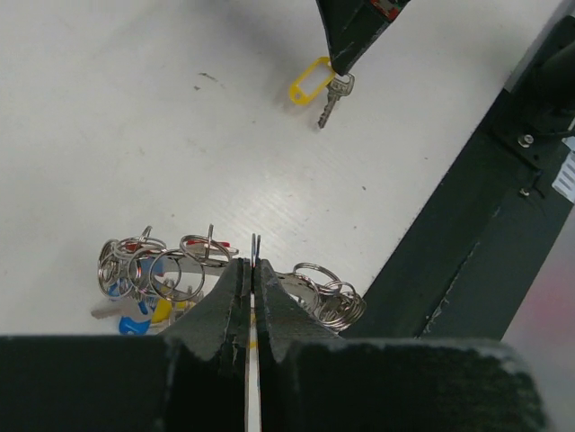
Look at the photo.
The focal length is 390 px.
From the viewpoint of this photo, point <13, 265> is 28.5 cm away.
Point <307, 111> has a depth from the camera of 37.6 cm.
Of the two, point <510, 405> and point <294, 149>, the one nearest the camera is point <510, 405>.
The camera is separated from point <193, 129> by 34.4 cm.
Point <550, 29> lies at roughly 47.7 cm from the camera.
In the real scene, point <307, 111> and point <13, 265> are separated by 28.5 cm, point to point.
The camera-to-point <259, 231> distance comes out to 33.9 cm.
